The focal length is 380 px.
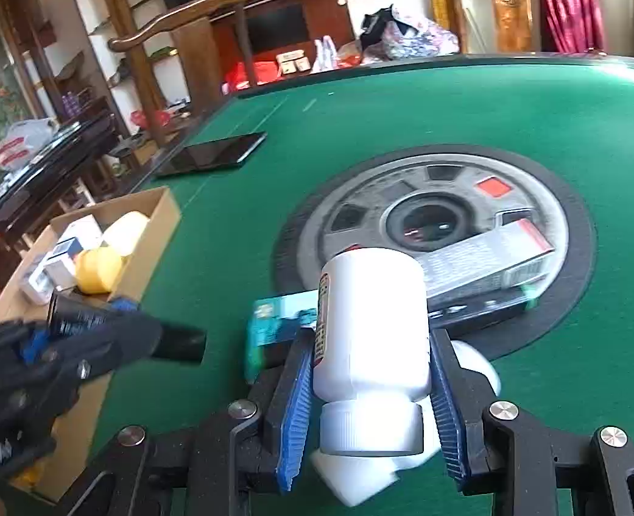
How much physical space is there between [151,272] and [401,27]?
167.0 centimetres

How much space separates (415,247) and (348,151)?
0.17 meters

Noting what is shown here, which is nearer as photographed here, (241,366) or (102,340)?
(102,340)

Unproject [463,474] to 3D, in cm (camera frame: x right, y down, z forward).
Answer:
(2.8, 4.5, 6.3)

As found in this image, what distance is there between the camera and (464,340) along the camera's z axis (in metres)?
0.18

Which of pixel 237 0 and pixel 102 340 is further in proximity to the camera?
pixel 237 0

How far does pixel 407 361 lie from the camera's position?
9.8cm

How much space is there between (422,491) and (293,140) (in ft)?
1.27

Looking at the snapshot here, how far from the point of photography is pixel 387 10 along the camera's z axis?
1449 mm

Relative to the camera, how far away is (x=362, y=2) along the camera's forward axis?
1784 millimetres

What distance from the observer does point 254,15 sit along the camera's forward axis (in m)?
1.98

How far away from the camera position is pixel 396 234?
0.25 meters

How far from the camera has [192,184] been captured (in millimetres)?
424

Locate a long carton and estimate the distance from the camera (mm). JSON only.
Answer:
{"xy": [488, 261], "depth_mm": 174}

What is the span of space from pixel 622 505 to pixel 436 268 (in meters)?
0.15

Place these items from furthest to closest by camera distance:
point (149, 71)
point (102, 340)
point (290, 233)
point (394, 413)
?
point (149, 71) → point (290, 233) → point (102, 340) → point (394, 413)

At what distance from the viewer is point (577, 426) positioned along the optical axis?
0.406ft

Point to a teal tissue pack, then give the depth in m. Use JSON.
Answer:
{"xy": [278, 322], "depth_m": 0.202}

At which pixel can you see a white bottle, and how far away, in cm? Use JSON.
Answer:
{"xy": [372, 325], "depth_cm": 10.1}

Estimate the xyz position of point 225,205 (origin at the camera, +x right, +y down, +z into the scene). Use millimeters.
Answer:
(-91, -51, 361)
